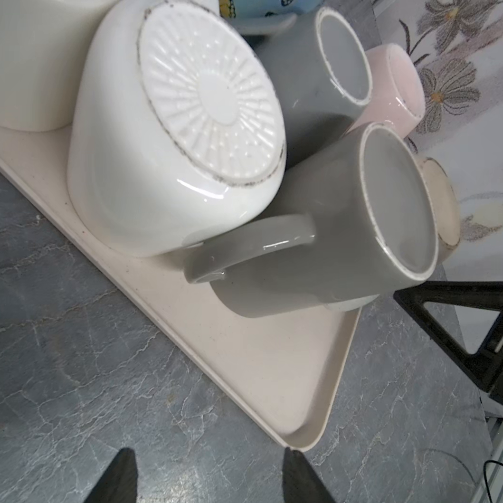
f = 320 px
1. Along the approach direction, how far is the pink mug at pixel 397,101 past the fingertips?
0.168 m
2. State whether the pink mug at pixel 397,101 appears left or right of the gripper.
right
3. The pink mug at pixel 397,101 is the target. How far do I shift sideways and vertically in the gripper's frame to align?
0.121 m right, 0.092 m up
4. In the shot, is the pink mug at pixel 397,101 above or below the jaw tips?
above
